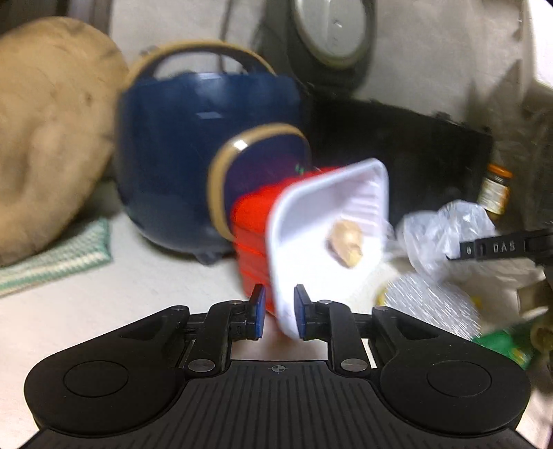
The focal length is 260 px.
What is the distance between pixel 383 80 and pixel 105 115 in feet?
1.912

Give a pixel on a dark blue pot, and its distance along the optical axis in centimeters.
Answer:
[180, 138], 18.1 centimeters

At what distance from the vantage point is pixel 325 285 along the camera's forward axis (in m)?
0.243

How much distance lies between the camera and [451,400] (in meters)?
0.039

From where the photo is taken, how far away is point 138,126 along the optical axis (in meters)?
0.182

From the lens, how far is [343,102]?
0.293 meters

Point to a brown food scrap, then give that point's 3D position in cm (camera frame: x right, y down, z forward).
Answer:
(346, 244), at (7.2, 1.7, 26.1)

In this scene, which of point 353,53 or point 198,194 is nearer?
point 198,194

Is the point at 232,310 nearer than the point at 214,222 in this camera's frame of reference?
Yes

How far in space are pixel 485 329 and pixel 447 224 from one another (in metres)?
0.117

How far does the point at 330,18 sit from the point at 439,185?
360 mm

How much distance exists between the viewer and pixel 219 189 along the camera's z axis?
0.194 meters

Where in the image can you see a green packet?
[508, 345]

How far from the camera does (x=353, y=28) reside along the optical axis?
0.389m

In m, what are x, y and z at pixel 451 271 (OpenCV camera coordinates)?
(0.173, 0.043, 0.212)

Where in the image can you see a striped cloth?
(59, 256)

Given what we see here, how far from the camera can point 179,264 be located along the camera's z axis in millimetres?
263

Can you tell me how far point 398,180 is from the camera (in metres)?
0.270

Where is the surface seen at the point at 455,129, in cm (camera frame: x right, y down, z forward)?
(18.9, -10.4, 21.2)

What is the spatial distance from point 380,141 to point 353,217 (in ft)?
0.311

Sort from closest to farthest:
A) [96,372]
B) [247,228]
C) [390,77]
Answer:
[96,372]
[247,228]
[390,77]
